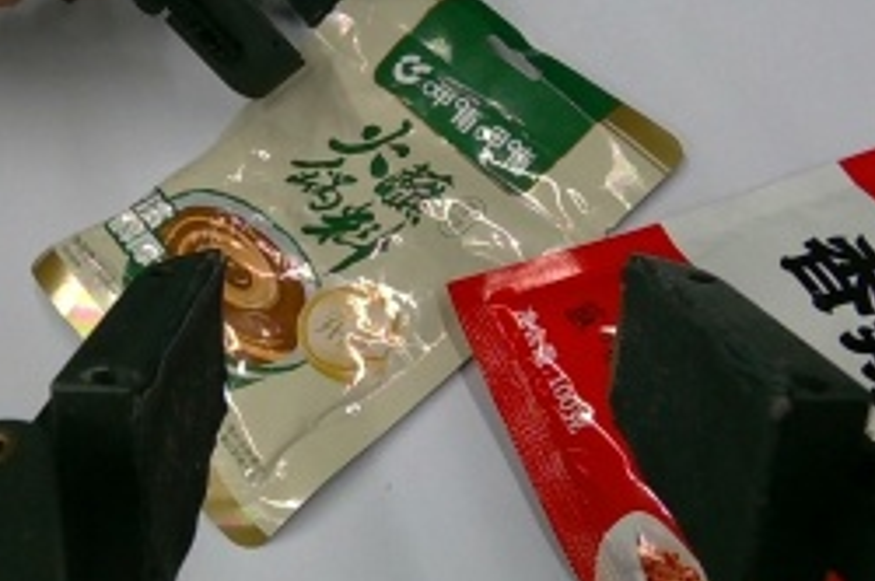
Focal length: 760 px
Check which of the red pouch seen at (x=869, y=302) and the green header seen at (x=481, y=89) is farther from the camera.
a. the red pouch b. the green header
b
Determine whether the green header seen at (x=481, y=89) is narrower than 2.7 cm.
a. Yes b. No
b
